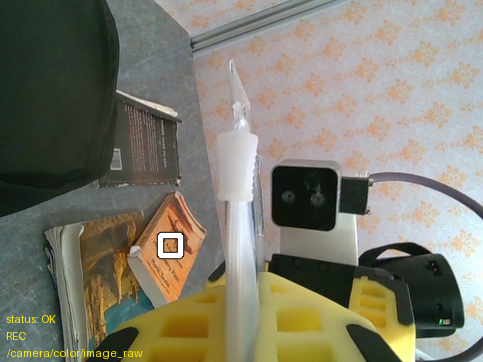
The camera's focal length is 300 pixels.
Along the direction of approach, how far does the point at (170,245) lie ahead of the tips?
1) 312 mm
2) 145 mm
1)
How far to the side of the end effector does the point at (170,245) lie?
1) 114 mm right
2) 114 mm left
2)
